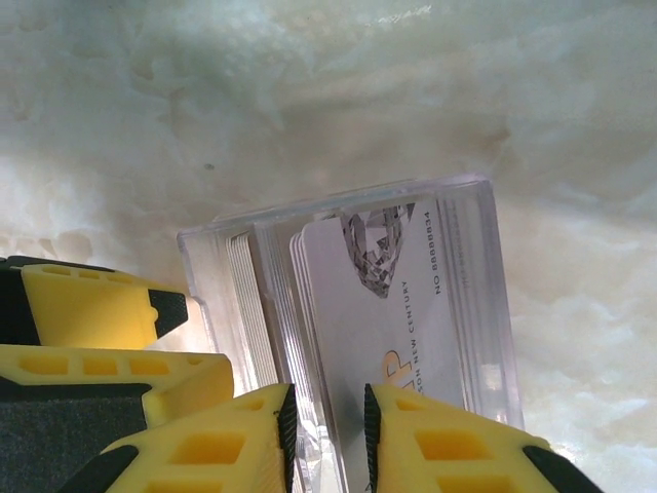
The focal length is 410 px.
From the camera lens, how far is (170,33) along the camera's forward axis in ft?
0.575

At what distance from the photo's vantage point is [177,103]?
0.181m

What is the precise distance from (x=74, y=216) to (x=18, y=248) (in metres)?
0.052

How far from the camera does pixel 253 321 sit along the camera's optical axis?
12.1 centimetres

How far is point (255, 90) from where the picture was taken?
167 millimetres

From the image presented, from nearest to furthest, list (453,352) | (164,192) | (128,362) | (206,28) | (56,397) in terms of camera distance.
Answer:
(56,397), (128,362), (453,352), (206,28), (164,192)

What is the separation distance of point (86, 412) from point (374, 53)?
0.467 ft

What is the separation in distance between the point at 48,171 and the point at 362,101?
17.5cm

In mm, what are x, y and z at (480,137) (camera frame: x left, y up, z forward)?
(-54, 40, 142)

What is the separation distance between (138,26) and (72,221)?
0.106 metres

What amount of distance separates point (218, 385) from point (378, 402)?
0.059 m

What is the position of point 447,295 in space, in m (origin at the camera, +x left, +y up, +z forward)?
(-0.039, -0.015, 0.133)

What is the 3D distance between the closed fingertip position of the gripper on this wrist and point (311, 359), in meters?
0.012

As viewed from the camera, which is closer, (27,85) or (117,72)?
(117,72)

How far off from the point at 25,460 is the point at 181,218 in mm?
125

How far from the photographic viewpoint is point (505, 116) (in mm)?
138

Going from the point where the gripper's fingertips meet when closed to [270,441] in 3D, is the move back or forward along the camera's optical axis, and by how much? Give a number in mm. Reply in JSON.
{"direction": "back", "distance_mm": 27}

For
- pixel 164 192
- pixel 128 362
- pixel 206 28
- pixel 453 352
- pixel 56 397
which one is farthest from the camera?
pixel 164 192

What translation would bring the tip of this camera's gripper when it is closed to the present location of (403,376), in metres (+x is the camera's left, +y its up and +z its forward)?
(-0.021, 0.000, 0.021)

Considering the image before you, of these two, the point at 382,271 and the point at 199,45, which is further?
the point at 199,45

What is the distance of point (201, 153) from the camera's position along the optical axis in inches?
7.13

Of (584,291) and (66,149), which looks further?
(66,149)

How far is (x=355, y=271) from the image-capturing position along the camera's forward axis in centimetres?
10.2

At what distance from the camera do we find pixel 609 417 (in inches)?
5.66

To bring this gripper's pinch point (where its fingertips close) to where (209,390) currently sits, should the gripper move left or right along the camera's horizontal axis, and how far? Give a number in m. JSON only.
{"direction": "left", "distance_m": 0.034}

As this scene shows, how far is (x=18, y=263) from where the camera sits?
0.516 ft

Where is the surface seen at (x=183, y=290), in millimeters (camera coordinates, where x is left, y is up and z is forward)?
(72, -19, 198)
